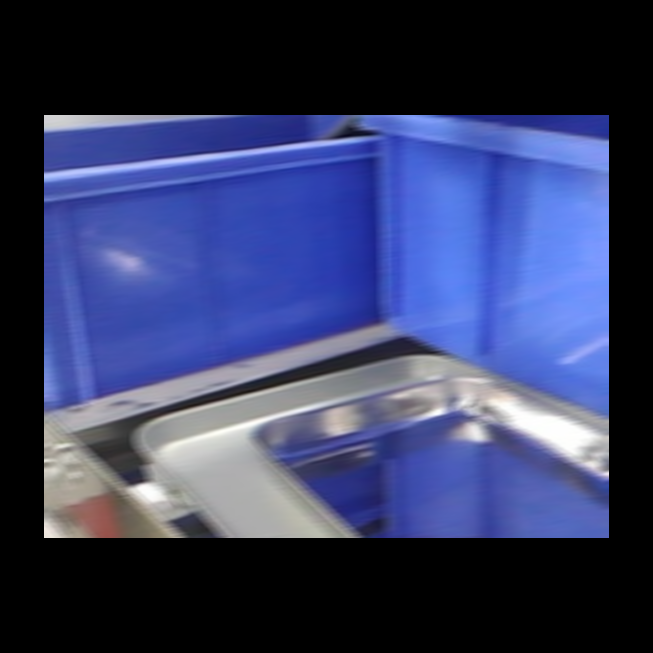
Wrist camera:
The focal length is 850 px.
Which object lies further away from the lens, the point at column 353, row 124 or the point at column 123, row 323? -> the point at column 353, row 124
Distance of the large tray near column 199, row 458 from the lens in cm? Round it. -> 51 cm
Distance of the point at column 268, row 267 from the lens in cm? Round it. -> 67 cm
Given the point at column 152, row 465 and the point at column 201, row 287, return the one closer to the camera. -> the point at column 152, row 465
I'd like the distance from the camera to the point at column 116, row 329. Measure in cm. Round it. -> 62 cm
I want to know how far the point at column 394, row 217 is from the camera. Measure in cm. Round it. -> 63 cm
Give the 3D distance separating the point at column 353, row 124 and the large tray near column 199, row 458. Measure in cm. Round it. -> 34 cm
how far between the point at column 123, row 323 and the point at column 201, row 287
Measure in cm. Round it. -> 6 cm
